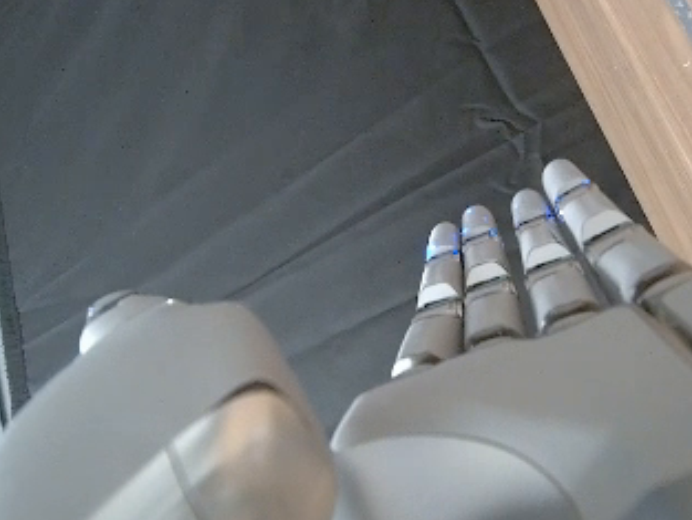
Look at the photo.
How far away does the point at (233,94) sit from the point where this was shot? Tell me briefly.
Roughly 690 millimetres from the viewpoint.

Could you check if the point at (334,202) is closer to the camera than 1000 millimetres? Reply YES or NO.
YES

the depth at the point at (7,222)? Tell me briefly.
About 835 millimetres.

